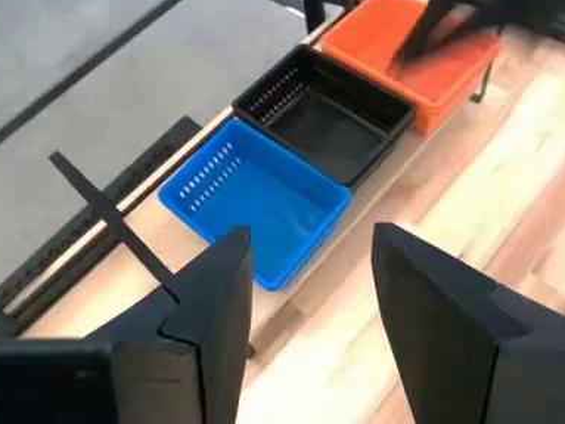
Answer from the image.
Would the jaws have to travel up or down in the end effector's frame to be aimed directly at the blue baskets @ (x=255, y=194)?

It's down in the gripper's frame.

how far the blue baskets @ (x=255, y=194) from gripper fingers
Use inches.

It measures 16.0in.

